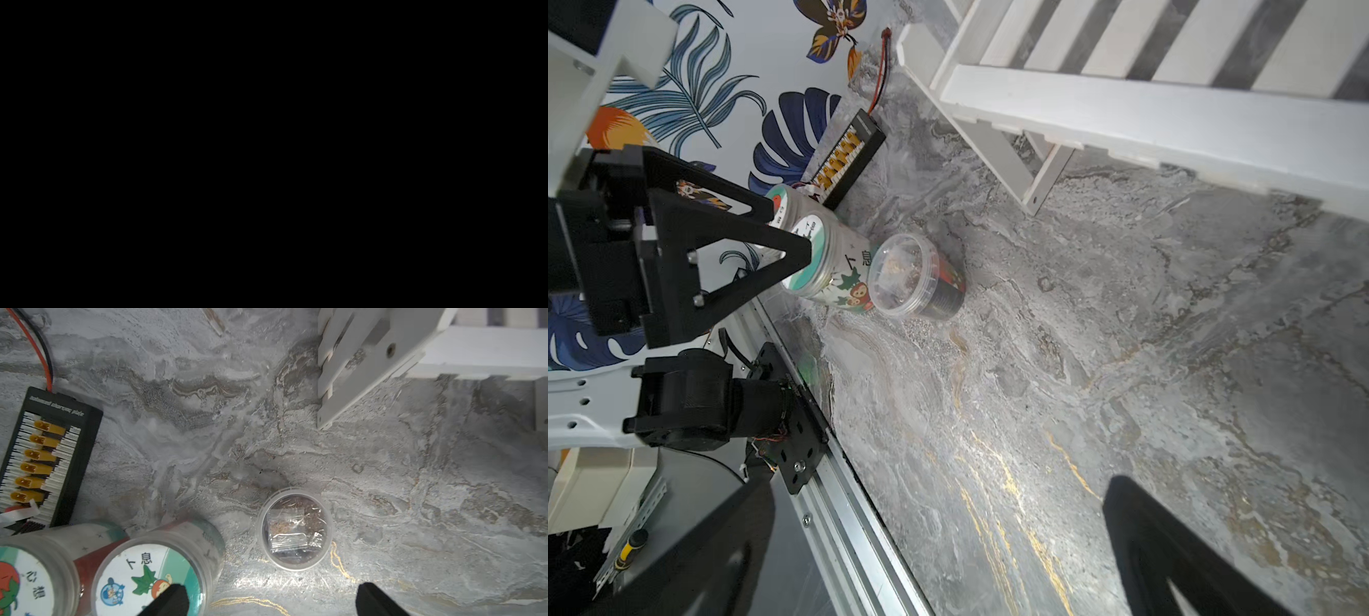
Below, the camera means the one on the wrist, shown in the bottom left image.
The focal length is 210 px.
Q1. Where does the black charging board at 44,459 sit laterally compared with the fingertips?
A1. 23.3 centimeters left, roughly.

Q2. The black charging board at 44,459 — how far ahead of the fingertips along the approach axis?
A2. About 13.3 centimeters, forward only.

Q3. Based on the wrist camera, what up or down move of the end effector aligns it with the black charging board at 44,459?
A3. Around 1.0 centimeters up, I think.

